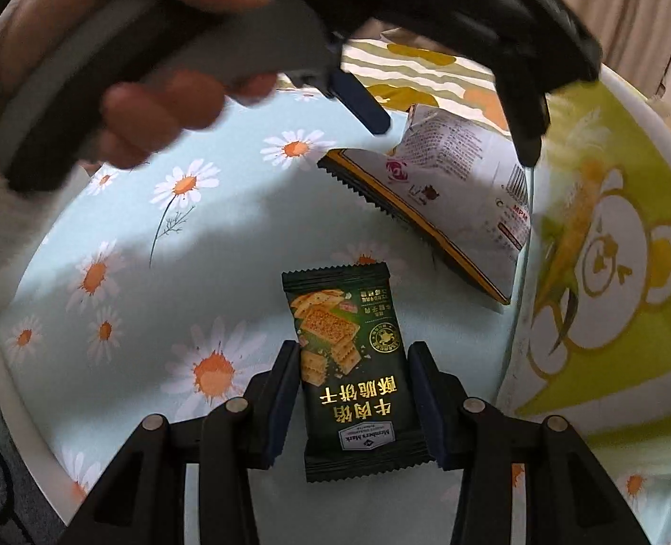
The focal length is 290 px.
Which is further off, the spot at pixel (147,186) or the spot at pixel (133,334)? It would be the spot at pixel (147,186).
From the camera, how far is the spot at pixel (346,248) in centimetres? The camera is 16.8 centimetres from the spot at pixel (346,248).
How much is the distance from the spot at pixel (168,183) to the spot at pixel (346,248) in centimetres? Looks like 16.4 centimetres.
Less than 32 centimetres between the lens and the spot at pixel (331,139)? Yes
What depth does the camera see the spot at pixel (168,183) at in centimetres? Looks like 20.7 centimetres.
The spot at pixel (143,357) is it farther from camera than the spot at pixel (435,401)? Yes
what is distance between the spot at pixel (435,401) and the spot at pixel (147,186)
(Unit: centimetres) 25.9 centimetres or so.
